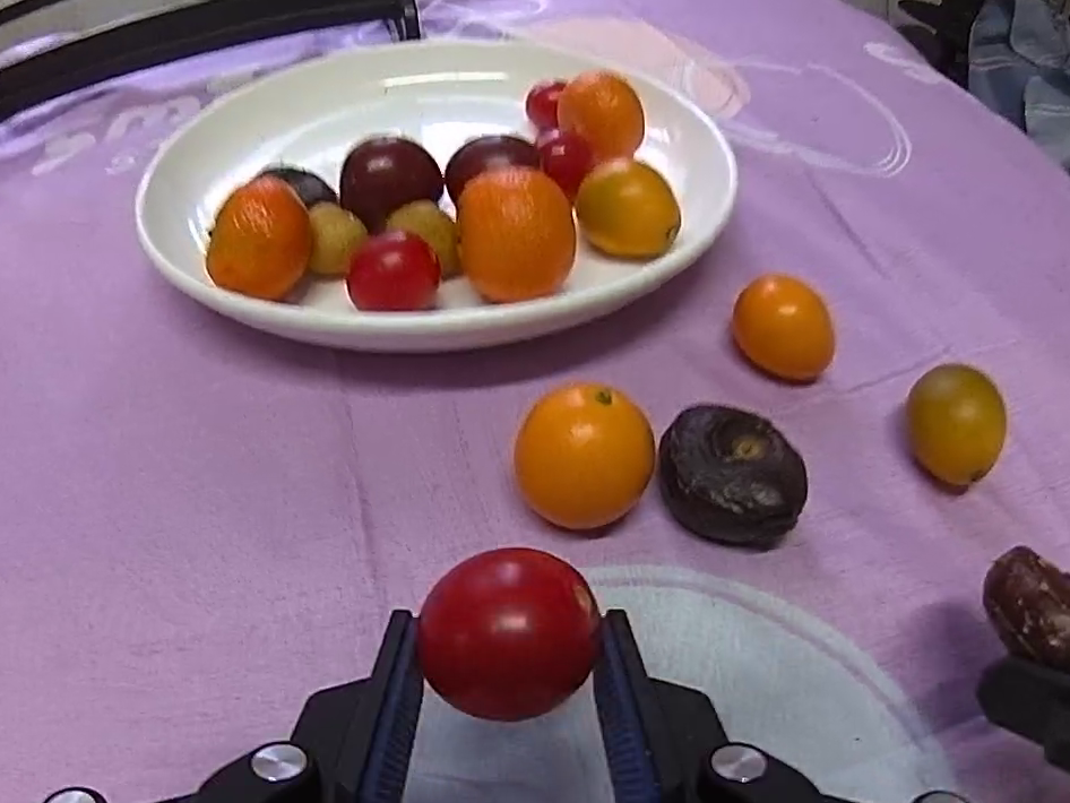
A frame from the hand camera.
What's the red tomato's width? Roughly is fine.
Something like 1 in.
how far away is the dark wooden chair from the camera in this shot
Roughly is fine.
14 in or so.
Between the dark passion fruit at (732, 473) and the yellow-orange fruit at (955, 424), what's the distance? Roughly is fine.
Around 3 in, point to point.
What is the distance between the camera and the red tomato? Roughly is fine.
The camera is 4 in from the red tomato.
